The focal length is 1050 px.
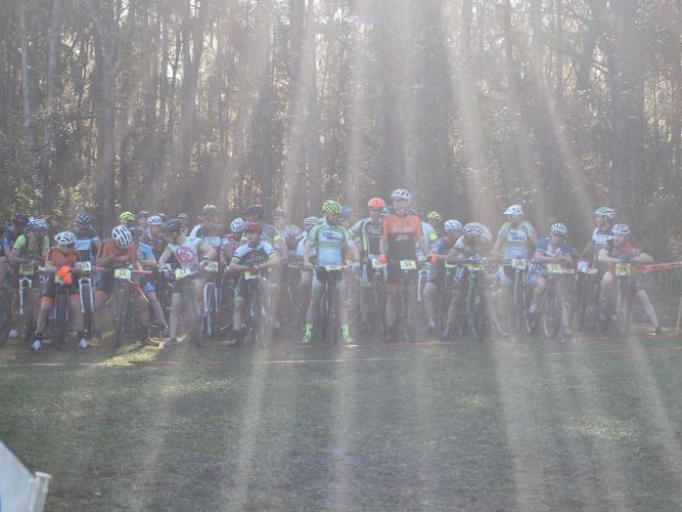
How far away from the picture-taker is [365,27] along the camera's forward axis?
90.1ft

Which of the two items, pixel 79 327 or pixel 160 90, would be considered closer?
pixel 79 327

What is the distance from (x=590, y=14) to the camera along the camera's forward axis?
27.1m

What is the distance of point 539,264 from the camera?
16.3m

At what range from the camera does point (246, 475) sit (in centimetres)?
697

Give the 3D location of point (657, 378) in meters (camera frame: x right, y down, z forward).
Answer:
(3.42, 1.32, 11.26)

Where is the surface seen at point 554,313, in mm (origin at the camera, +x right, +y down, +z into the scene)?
(3267, 883, 15962)

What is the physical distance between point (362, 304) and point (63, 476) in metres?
10.6

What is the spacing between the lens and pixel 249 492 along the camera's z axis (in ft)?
21.5

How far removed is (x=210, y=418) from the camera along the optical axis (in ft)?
29.8

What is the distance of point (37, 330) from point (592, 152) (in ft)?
51.3

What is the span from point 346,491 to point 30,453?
250 centimetres

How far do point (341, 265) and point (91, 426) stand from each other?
6978 mm

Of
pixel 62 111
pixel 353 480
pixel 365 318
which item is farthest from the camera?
pixel 62 111

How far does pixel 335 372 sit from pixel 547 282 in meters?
5.24

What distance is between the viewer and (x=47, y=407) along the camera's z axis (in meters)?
9.63

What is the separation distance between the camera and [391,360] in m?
13.2

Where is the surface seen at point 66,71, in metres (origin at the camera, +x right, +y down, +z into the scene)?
(-11.40, -7.68, 43.58)

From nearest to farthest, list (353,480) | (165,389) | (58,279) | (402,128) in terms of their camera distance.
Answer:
(353,480)
(165,389)
(58,279)
(402,128)

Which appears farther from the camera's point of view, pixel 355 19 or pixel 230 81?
pixel 230 81

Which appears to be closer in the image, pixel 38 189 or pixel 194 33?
pixel 38 189

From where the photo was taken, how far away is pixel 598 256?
16551 mm

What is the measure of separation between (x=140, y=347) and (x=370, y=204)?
442 centimetres
